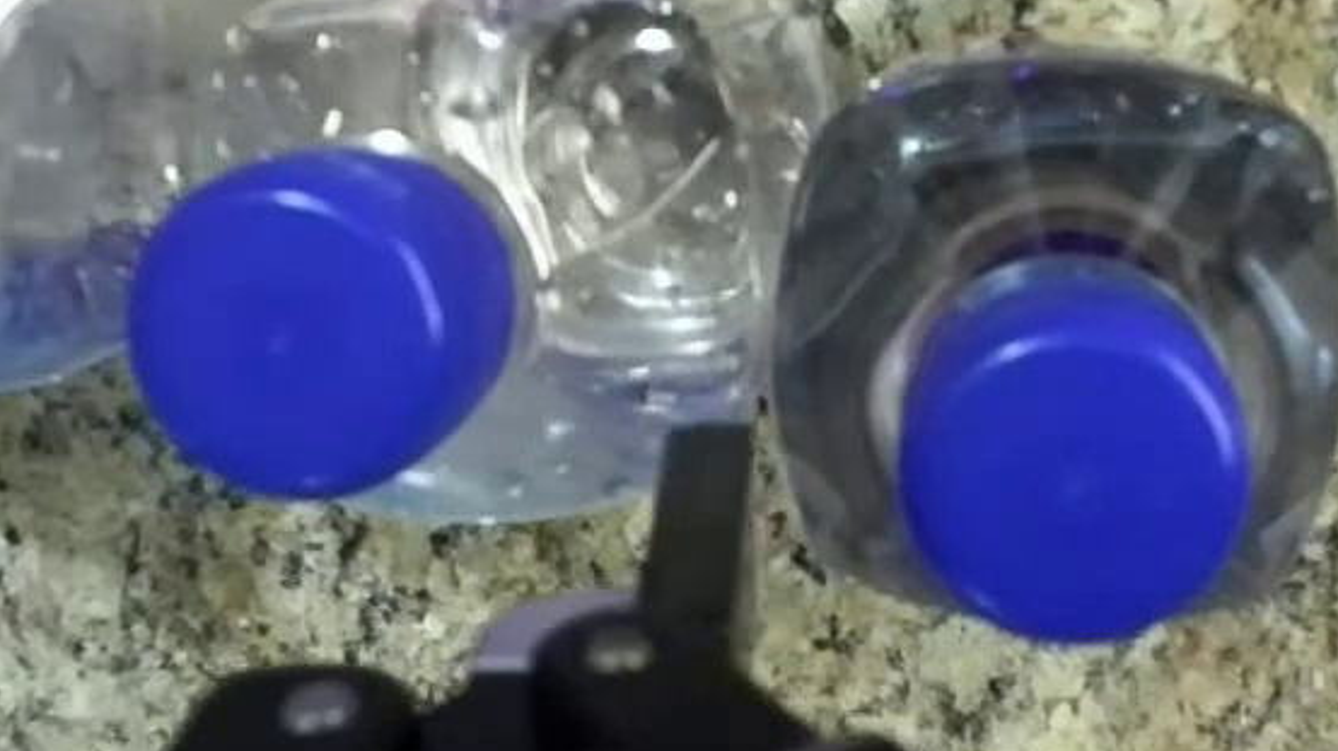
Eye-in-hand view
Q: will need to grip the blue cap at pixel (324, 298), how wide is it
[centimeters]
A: 3.2
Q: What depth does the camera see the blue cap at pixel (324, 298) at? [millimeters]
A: 148
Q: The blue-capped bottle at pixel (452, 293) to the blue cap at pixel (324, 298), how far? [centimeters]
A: 1.1
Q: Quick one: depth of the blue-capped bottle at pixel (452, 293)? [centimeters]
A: 15.3
